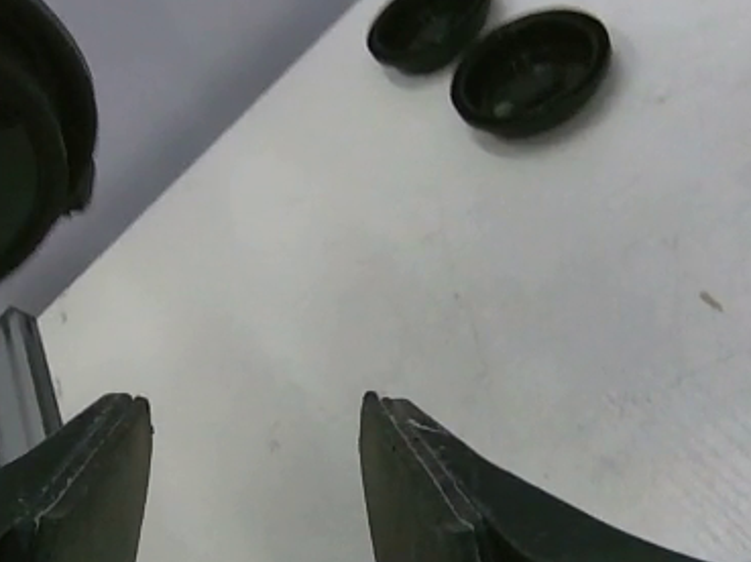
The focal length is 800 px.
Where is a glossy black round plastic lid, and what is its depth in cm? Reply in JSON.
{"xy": [522, 82], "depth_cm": 47.7}
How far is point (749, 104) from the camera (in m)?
0.377
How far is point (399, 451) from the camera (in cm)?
11.8
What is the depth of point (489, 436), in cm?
37.4
